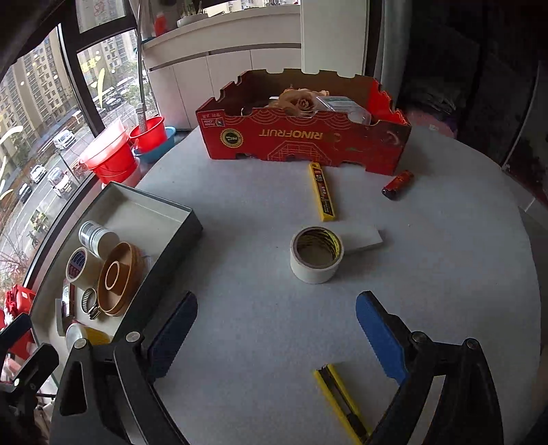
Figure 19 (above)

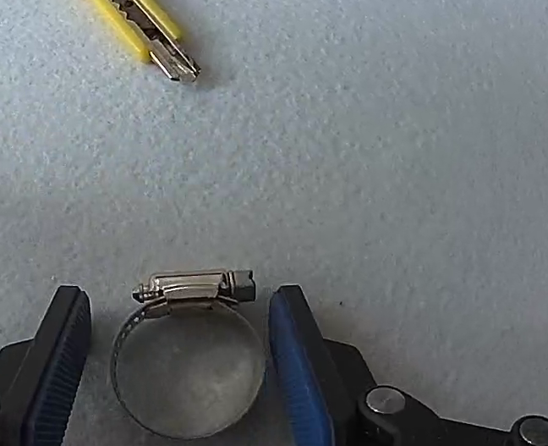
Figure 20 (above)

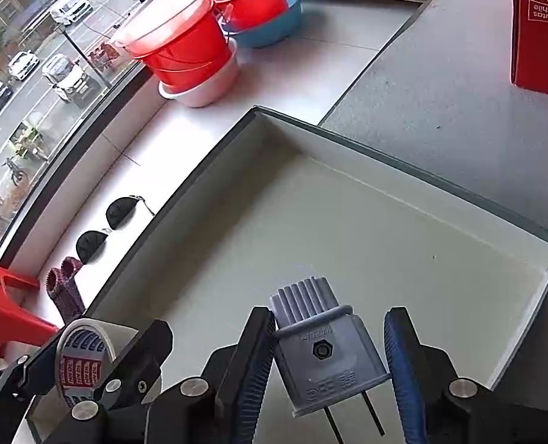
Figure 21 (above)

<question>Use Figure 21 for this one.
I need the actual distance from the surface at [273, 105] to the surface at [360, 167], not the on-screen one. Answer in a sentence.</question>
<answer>They're about 0.990 meters apart.</answer>
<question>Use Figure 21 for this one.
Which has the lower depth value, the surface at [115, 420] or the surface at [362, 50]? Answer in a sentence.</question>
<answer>The surface at [115, 420] is nearer.</answer>
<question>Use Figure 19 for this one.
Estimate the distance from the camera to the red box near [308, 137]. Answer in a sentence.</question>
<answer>It's about 0.252 meters away.</answer>
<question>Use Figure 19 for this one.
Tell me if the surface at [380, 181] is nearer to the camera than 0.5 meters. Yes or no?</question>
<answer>Yes.</answer>
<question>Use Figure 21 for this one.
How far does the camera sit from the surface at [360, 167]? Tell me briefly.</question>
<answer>About 0.207 meters from the camera.</answer>
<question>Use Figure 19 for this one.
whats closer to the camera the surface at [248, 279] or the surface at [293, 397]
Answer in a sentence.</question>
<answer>The nearer one is the surface at [293, 397].</answer>
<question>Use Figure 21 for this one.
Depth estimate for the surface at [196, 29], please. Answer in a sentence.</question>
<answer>I'd say 1.052 meters.</answer>
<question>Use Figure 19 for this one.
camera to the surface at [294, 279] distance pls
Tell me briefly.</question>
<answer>Roughly 0.197 meters from the viewpoint.</answer>
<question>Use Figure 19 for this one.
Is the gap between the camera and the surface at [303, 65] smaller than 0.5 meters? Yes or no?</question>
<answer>No.</answer>
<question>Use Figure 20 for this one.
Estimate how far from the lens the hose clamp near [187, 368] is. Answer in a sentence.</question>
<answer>It's about 0.120 meters away.</answer>
